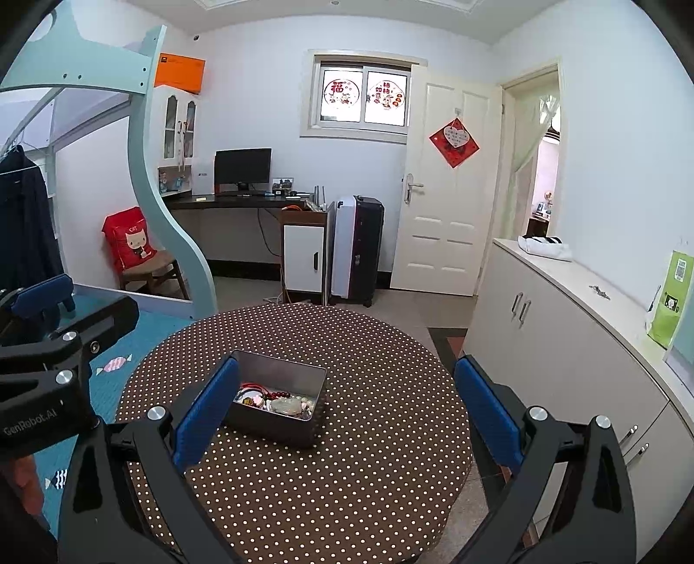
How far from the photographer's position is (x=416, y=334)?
178.7 cm

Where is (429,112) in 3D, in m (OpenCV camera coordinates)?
(0.670, -1.378, 1.770)

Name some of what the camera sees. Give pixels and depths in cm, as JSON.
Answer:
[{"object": "brown polka-dot cloth", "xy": [347, 477], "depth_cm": 25.7}, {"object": "grey metal tin", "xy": [304, 427], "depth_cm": 26.7}]

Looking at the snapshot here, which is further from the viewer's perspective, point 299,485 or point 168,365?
point 168,365

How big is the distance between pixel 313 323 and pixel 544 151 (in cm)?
498.6

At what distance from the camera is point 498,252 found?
1164 millimetres

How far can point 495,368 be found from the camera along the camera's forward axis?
109.6cm

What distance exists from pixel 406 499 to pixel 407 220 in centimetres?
211.1

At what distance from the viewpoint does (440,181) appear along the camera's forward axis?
1.996 m

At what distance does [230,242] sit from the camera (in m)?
2.372

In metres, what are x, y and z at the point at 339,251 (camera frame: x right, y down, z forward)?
(-0.051, -0.220, 1.891)

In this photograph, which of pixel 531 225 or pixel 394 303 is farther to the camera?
pixel 531 225

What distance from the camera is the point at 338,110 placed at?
200.8cm

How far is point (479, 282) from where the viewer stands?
232.5 centimetres

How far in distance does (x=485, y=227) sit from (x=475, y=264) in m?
0.361

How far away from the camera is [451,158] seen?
1.908 metres

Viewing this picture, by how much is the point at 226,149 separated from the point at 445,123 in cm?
186.3

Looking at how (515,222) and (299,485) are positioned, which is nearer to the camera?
(299,485)
